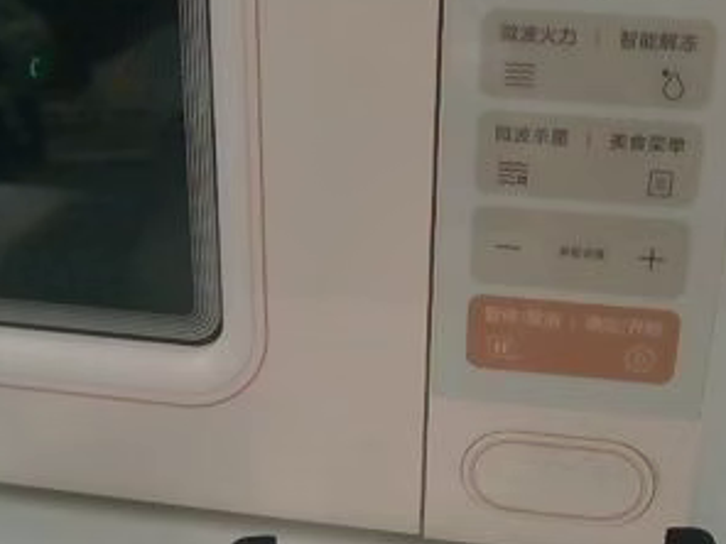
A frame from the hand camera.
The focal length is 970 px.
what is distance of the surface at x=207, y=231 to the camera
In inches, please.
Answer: 11.2
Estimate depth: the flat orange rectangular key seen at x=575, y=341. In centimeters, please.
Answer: 27.0
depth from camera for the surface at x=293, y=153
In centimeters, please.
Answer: 26.7
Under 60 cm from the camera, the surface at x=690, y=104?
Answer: Yes.
